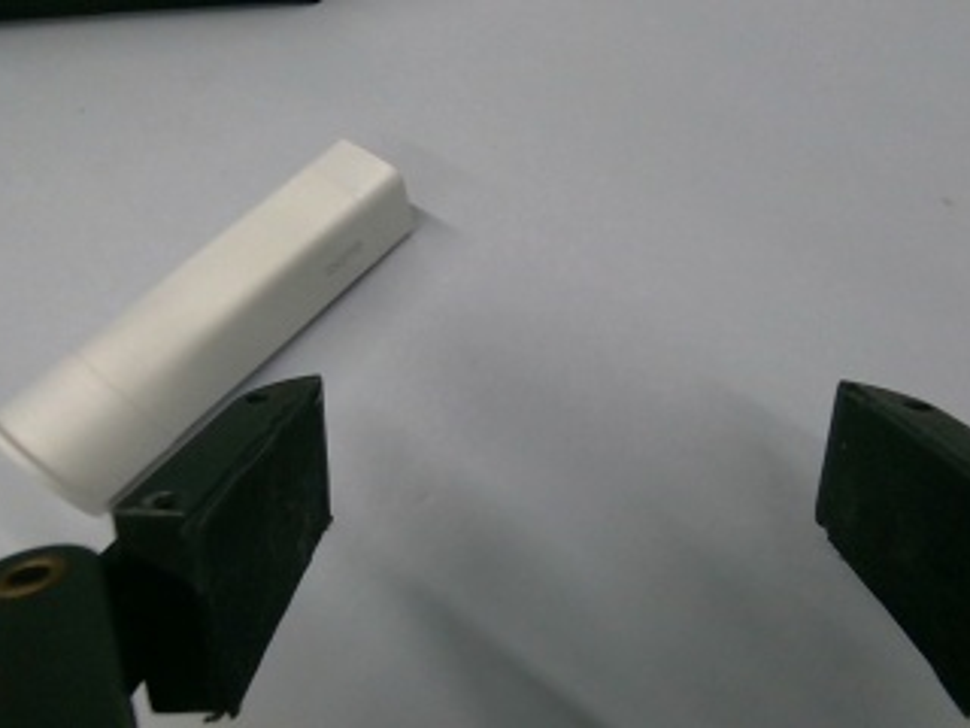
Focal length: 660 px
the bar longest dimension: 9 cm
